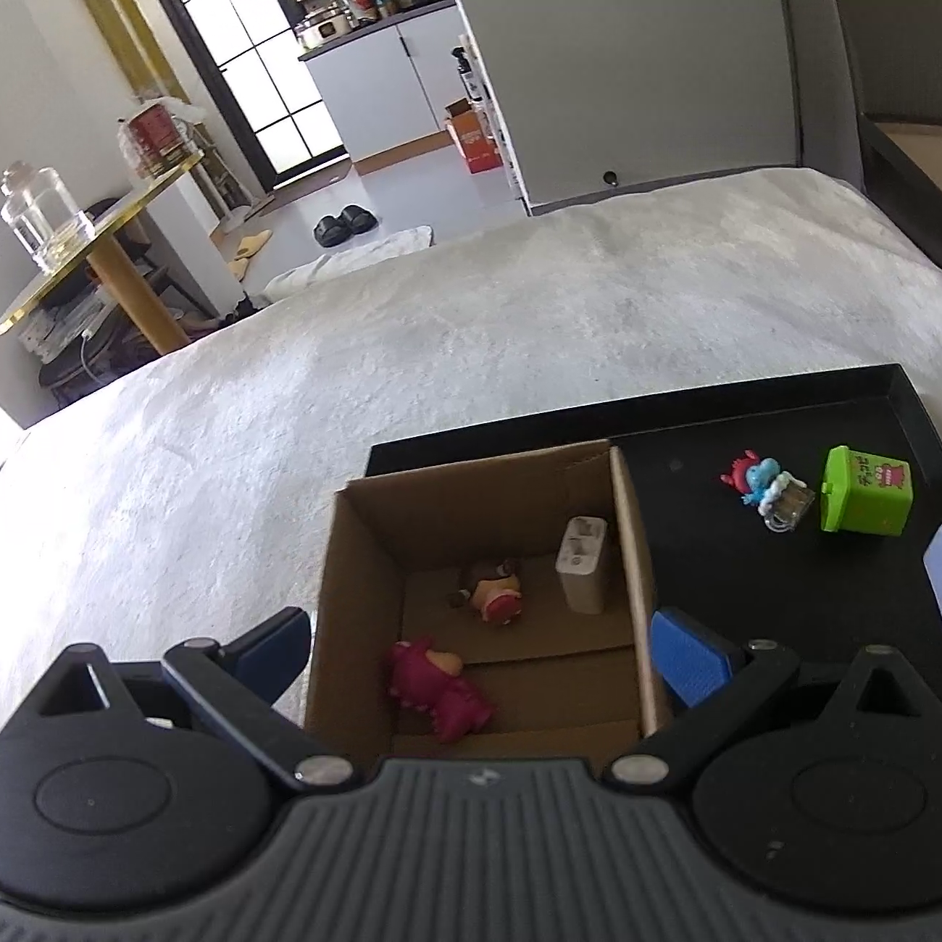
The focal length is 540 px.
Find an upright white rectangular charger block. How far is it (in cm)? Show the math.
Position in the image: (584, 566)
Endpoints: (555, 564), (604, 566)
Span in the image = √((604 - 555)² + (566 - 564)²) = 49 px
Actual span ≈ 2.5 cm
Depth = focal length × actual span / span in the image = 540 × 2.5 / 49 = 27.6 cm
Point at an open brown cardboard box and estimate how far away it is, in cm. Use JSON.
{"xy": [468, 501], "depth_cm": 28.4}
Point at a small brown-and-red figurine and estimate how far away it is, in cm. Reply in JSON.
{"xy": [490, 588], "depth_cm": 29.3}
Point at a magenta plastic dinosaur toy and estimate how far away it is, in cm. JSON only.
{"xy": [439, 689], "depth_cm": 26.7}
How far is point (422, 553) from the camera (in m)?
0.322
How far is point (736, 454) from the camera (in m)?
0.328
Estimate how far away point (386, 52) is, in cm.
177.5
